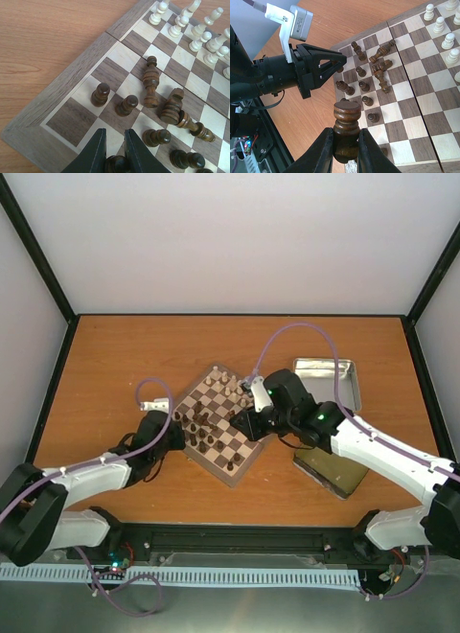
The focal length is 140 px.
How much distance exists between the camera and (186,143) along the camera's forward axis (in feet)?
0.449

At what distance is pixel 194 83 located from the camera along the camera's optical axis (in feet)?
0.563

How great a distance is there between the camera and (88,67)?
143 millimetres

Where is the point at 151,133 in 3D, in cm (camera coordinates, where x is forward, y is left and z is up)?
(12.0, -3.2, -3.9)

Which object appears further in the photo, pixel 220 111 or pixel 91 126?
pixel 220 111

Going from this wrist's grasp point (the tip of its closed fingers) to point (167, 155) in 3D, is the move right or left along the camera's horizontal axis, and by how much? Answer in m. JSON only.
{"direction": "right", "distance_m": 0.047}

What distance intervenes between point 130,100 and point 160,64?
0.083 m

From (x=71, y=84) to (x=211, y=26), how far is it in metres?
0.310

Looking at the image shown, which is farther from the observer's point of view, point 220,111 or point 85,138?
point 220,111

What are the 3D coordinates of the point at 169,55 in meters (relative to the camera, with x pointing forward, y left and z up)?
(0.181, -0.072, 0.040)

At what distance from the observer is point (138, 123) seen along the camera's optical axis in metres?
0.133

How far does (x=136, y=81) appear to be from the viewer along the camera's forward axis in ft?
0.495

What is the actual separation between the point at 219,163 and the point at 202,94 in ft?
0.239

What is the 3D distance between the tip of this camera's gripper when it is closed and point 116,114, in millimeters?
37

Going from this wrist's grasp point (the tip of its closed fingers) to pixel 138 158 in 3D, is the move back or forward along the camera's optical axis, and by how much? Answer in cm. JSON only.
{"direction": "back", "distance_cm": 3.9}

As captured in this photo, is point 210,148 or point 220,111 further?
point 220,111

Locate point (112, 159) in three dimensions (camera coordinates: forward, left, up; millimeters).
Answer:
(84, 1, -43)

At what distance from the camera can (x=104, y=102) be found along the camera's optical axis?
124mm

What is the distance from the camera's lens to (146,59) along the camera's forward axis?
16.7 centimetres

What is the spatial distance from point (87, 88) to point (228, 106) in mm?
172

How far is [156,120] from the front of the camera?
5.46 inches

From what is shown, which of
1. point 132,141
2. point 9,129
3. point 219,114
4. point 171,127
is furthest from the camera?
point 219,114

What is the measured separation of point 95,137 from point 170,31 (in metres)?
0.183

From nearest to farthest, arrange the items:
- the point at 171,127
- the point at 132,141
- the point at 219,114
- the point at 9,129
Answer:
1. the point at 132,141
2. the point at 9,129
3. the point at 171,127
4. the point at 219,114

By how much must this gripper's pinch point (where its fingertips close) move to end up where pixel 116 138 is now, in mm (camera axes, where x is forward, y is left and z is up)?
(27, -1, -10)

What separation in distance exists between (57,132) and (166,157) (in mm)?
98

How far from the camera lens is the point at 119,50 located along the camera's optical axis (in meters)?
0.162
